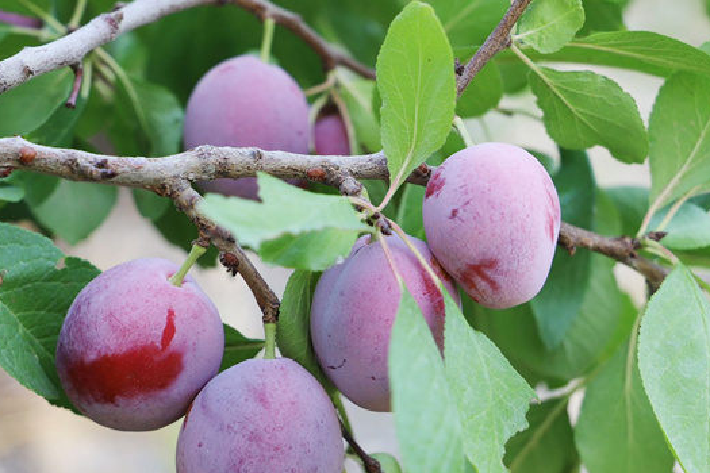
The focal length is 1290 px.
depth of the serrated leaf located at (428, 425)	27 cm
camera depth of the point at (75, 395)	35 cm
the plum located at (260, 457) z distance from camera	33 cm
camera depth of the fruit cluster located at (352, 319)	33 cm
